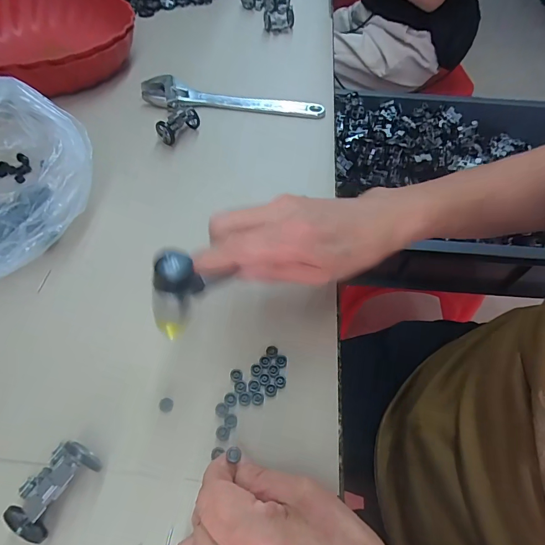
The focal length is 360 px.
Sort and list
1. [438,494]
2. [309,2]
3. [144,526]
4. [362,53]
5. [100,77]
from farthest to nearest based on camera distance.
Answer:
[362,53] → [309,2] → [100,77] → [438,494] → [144,526]

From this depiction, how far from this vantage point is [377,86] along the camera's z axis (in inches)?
35.91

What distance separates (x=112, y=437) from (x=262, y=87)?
2.052 feet

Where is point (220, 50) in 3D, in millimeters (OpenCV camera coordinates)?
(-93, -397, 638)

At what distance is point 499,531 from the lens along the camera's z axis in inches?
8.50

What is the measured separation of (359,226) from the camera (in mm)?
239

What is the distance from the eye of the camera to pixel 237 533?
0.545 feet

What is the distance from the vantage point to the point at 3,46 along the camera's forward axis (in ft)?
1.793

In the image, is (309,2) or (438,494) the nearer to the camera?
(438,494)

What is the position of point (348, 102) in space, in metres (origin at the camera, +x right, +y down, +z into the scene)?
(0.150, -0.337, 0.708)

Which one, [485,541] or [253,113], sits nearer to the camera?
[485,541]

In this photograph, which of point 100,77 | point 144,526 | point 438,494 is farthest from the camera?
point 100,77

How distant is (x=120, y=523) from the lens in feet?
0.723

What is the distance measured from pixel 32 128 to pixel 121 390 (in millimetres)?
267

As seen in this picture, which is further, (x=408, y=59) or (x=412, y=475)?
(x=408, y=59)

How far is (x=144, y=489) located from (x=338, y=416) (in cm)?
13.9

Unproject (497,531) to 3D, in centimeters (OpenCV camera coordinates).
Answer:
(13.7, 15.7, 21.7)

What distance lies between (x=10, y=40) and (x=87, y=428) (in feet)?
2.017

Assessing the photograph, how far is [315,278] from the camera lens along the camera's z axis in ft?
0.786

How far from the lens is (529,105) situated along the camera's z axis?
71.8cm

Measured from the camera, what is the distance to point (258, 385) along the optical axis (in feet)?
0.874

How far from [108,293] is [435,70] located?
38.55 inches

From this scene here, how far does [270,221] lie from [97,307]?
18.2 centimetres
